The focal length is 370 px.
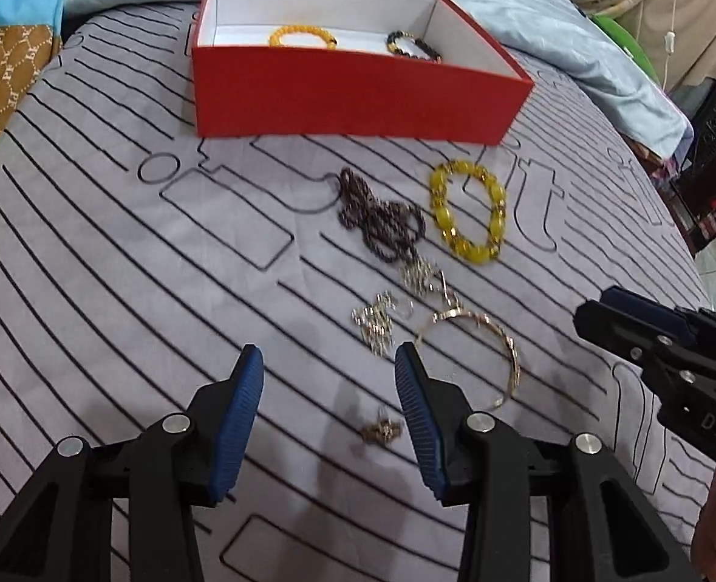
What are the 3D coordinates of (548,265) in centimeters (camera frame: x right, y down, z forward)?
(13.0, -1.5, 23.0)

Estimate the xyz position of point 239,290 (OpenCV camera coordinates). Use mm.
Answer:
(-56, 0, 171)

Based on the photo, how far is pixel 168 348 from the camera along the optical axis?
0.15 meters

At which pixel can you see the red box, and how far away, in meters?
[351,103], 0.209 meters

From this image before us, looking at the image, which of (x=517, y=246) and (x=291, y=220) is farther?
(x=517, y=246)

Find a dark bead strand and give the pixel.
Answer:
(379, 219)

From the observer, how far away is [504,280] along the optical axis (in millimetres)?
215

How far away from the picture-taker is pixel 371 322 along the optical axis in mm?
181

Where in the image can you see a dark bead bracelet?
(412, 45)

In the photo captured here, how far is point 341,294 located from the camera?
18.4 cm

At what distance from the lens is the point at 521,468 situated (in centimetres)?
6.6

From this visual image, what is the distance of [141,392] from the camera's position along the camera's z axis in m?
0.14

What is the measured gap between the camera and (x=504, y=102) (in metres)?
0.23

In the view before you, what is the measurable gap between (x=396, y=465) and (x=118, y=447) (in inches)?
4.64

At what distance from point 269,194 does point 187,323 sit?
0.280 feet

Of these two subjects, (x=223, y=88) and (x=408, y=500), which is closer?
(x=408, y=500)

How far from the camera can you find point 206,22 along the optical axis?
0.664ft

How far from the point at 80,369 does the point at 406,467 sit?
6.04 inches

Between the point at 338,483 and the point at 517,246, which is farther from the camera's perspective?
the point at 517,246

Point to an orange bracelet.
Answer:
[302, 37]

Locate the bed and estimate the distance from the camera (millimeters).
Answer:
[83, 237], 156 millimeters

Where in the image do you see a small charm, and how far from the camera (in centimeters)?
(382, 429), 15.6 centimeters

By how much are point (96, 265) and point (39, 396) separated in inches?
2.86
